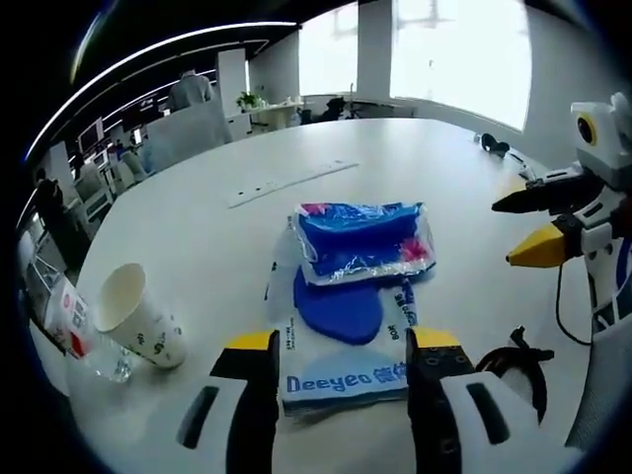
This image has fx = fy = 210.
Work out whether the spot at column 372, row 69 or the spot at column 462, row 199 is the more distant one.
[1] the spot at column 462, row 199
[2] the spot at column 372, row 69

2

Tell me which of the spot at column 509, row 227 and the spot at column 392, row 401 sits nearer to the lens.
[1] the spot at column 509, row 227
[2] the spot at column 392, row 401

2

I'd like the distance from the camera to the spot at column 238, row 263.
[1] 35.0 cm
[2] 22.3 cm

2

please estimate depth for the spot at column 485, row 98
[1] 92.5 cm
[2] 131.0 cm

2

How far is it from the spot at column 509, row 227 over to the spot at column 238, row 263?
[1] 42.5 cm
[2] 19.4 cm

1

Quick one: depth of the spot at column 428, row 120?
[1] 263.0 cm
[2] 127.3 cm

2

